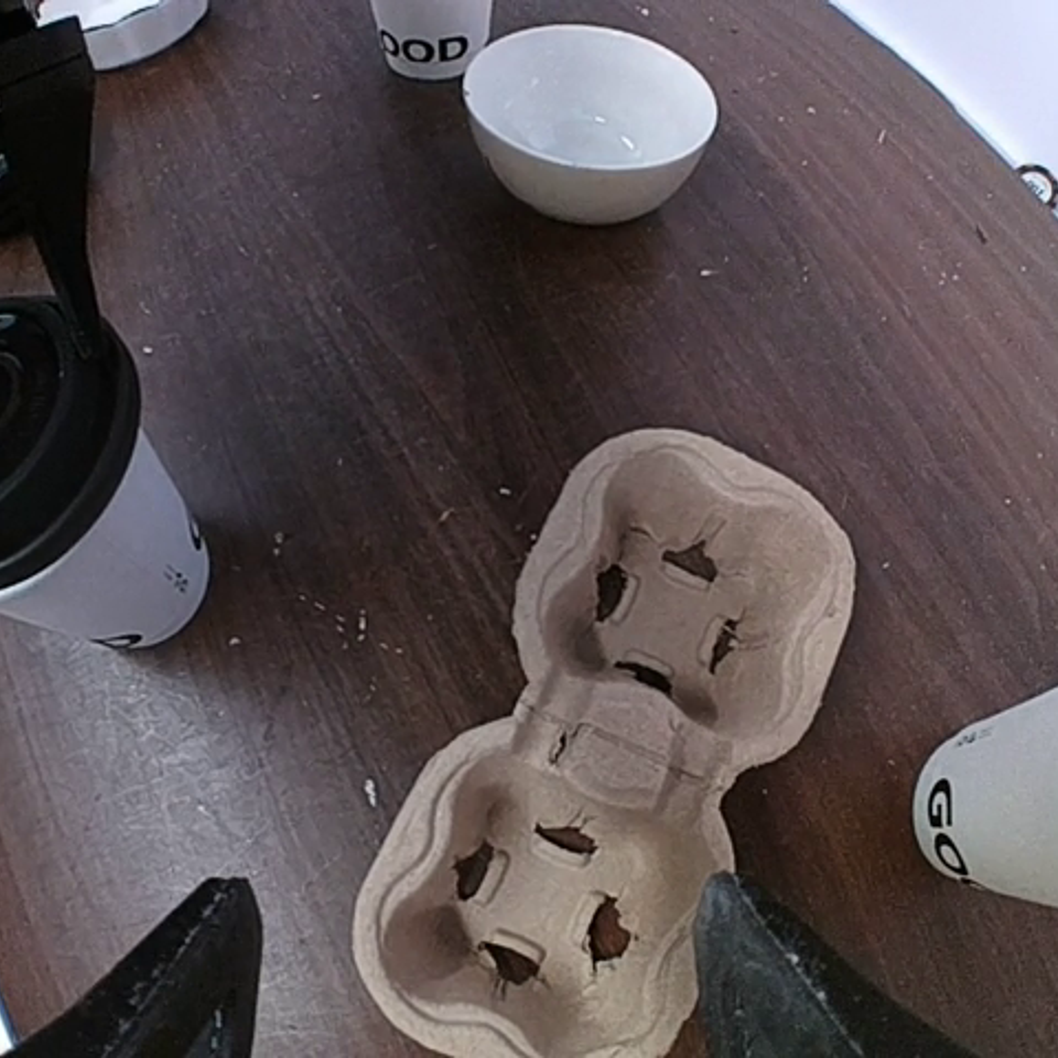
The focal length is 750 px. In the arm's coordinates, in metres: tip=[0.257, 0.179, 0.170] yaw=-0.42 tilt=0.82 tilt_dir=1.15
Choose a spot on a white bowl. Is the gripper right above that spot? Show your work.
White bowl: at (594, 120)
Where the gripper would land: (479, 869)
Error right in the image: about 0.065 m
Error up in the image: about 0.341 m
Image right, in the arm's axes = (cos(yaw), sin(yaw)) = (cos(-0.42), sin(-0.42)) = (0.913, -0.408)
Image up, in the arm's axes = (-sin(yaw), cos(yaw)) = (0.408, 0.913)
Move = error right * image right + error up * image up = 0.065 * (0.913, -0.408) + 0.341 * (0.408, 0.913) = (0.198, 0.285) m
Target = tip + move = (0.257, 0.179) + (0.198, 0.285) = (0.455, 0.464) m
Length of the move = sqrt(0.198^2 + 0.285^2) = 0.347 m
Lined up (within 0.02 m)? 0.347 >= 0.02, so no
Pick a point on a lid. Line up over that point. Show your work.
Lid: at (1, 430)
Where the gripper would land: (479, 869)
Error right in the image: about -0.117 m
Error up in the image: about 0.099 m
Image right, in the arm's axes = (cos(yaw), sin(yaw)) = (cos(-0.42), sin(-0.42)) = (0.913, -0.408)
Image up, in the arm's axes = (-sin(yaw), cos(yaw)) = (0.408, 0.913)
Move = error right * image right + error up * image up = -0.117 * (0.913, -0.408) + 0.099 * (0.408, 0.913) = (-0.066, 0.138) m
Target = tip + move = (0.257, 0.179) + (-0.066, 0.138) = (0.191, 0.317) m
Length of the move = sqrt((-0.066)^2 + 0.138^2) = 0.153 m
Lined up already (within 0.02 m)? 0.153 >= 0.02, so no
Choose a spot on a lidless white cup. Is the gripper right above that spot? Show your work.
Lidless white cup: at (433, 38)
Where the gripper would land: (479, 869)
Error right in the image: about -0.019 m
Error up in the image: about 0.410 m
Image right, in the arm's axes = (cos(yaw), sin(yaw)) = (cos(-0.42), sin(-0.42)) = (0.913, -0.408)
Image up, in the arm's axes = (-sin(yaw), cos(yaw)) = (0.408, 0.913)
Move = error right * image right + error up * image up = -0.019 * (0.913, -0.408) + 0.410 * (0.408, 0.913) = (0.150, 0.382) m
Target = tip + move = (0.257, 0.179) + (0.150, 0.382) = (0.407, 0.561) m
Length of the move = sqrt(0.150^2 + 0.382^2) = 0.410 m
Lined up (within 0.02 m)? 0.410 >= 0.02, so no
